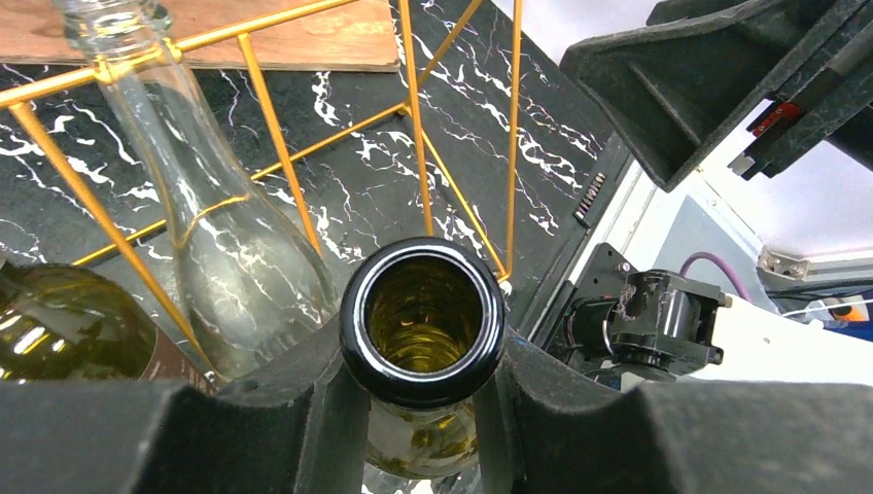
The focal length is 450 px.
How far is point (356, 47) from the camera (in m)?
0.422
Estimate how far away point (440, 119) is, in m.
0.459
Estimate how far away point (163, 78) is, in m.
0.154
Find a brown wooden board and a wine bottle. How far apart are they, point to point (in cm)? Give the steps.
Brown wooden board: at (338, 40), depth ≈ 41.6 cm
Wine bottle: at (422, 303), depth ≈ 11.6 cm
Gap across the image ≈ 22.7 cm
Depth gap = 41.6 − 11.6 = 30.0 cm
Straight-line distance = √(gap across the image² + depth gap²) = √(22.7² + 30.0²) = 37.6 cm
